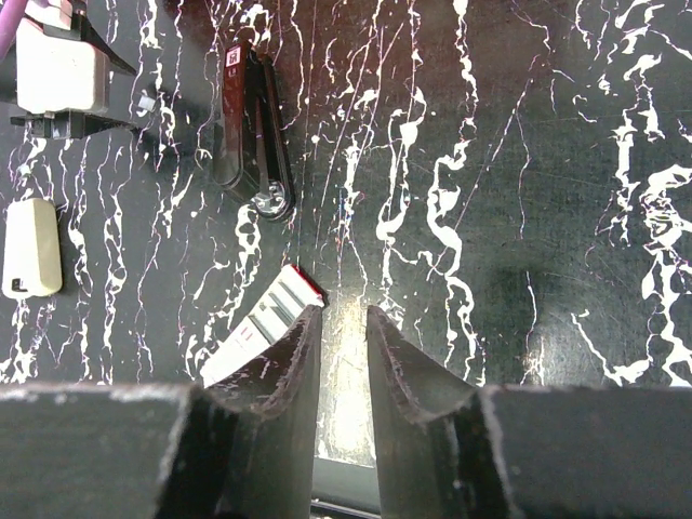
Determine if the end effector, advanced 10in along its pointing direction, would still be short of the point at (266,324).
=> no
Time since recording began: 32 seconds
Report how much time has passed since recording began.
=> 32 seconds
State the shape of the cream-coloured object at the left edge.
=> Rectangular with rounded corners
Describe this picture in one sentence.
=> A dark gripper is held over a black surface with white marble-like veins, where a dark stapler, a striped white item and a cream-coloured object lie near another device at the upper left.
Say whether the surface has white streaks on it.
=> Yes, white streaks run across the dark surface.
